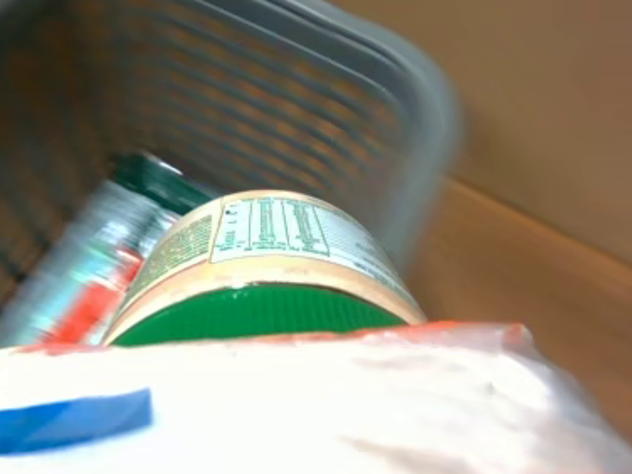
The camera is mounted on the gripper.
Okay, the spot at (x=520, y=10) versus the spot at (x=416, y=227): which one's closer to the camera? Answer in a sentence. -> In this photo, of the spot at (x=520, y=10) and the spot at (x=416, y=227), the one closer to the camera is the spot at (x=416, y=227).
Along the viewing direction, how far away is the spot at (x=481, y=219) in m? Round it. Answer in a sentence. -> The depth of the spot at (x=481, y=219) is 0.66 m.
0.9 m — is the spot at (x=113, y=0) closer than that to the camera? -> yes
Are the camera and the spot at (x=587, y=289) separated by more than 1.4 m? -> no
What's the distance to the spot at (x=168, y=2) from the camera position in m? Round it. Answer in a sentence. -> Looking through the camera, the spot at (x=168, y=2) is about 0.38 m away.
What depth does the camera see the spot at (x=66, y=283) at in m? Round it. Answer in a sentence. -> The distance between the lens and the spot at (x=66, y=283) is 0.46 m.
